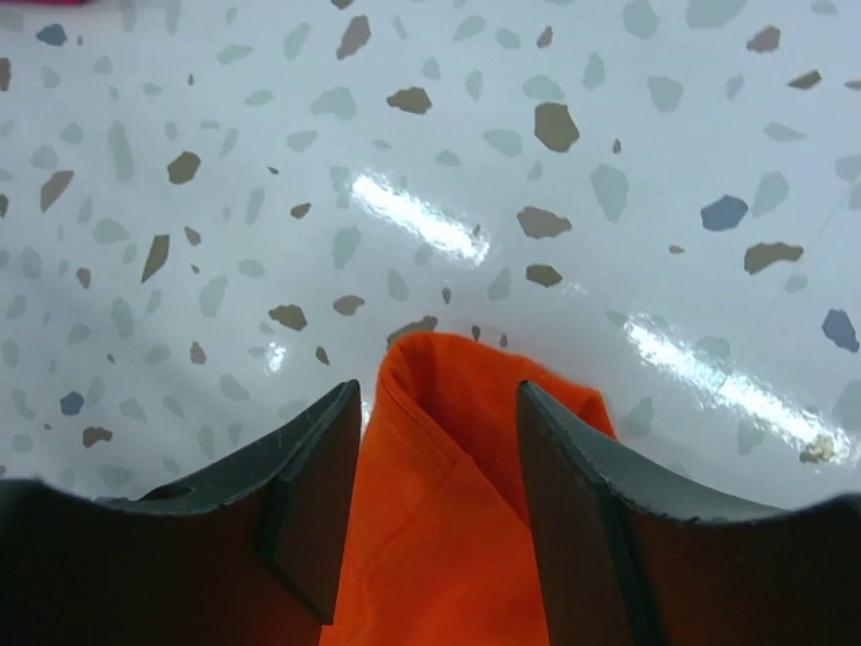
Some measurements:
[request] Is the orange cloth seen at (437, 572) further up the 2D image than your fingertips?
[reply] No.
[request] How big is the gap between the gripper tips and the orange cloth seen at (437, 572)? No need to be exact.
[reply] It measures 8 cm.
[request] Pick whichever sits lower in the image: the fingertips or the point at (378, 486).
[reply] In the image, the point at (378, 486) appears lower than the fingertips.
